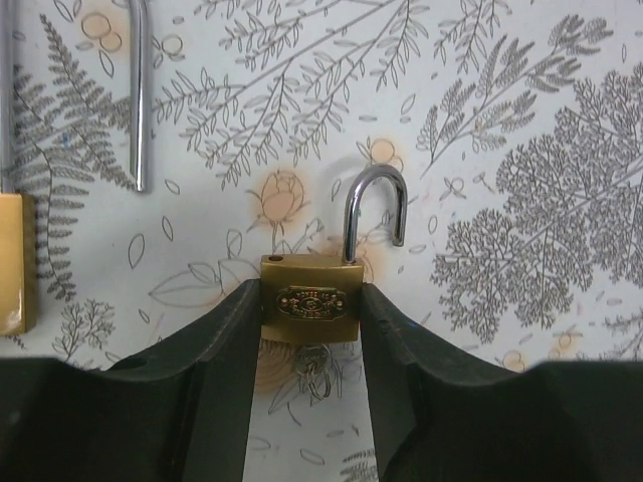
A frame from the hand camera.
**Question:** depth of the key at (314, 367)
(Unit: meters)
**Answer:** around 0.161 m

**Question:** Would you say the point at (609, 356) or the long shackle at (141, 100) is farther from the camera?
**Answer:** the point at (609, 356)

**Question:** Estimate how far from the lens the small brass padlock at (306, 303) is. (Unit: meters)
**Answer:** around 0.137 m

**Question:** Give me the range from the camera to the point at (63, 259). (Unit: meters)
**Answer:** around 0.135 m

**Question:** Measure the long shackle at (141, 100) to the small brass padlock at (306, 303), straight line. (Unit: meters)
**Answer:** around 0.089 m

